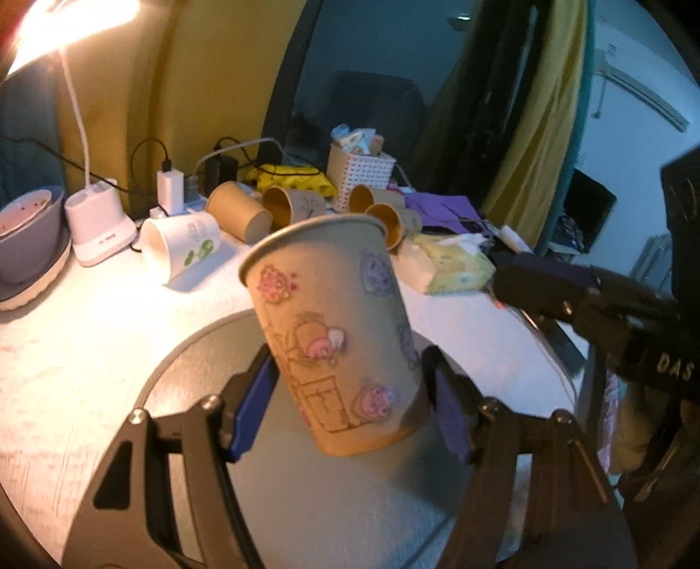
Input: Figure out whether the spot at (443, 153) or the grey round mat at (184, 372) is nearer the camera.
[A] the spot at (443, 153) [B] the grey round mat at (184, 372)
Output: B
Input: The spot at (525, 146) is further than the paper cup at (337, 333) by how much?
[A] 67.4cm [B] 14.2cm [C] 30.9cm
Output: A
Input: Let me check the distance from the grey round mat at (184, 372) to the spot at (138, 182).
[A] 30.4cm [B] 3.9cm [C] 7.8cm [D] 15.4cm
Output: A
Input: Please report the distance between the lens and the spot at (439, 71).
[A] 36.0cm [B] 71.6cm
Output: B
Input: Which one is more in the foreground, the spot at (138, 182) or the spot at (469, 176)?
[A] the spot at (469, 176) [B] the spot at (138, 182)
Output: B
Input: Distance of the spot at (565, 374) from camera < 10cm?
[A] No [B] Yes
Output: A
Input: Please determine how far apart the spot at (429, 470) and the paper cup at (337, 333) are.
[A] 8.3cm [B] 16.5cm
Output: B
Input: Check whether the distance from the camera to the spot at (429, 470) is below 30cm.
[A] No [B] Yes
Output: B
